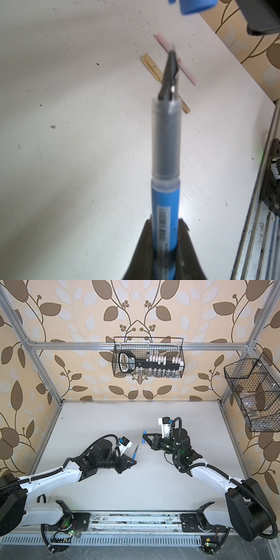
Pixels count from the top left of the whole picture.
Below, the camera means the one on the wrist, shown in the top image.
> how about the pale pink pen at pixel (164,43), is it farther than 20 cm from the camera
yes
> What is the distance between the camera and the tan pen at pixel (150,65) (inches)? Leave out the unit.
12.1
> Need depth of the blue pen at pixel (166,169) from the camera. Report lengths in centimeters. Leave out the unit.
5.7
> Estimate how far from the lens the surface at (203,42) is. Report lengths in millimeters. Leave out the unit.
427
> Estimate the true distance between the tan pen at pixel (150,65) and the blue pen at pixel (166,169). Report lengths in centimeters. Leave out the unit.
29.0
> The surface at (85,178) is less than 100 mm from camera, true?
no
